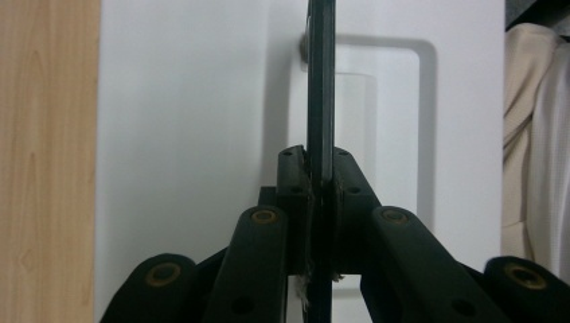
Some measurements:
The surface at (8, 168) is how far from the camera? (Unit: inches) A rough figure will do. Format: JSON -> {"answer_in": 11}
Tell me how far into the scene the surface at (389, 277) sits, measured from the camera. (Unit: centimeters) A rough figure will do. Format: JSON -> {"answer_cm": 6}
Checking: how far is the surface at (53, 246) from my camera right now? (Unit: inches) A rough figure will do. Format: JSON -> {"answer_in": 11}
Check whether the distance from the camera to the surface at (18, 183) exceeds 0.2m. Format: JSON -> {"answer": true}
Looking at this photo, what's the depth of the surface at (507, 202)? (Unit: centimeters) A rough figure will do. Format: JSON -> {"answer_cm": 30}
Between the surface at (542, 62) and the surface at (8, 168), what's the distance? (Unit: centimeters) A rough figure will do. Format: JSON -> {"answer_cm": 55}
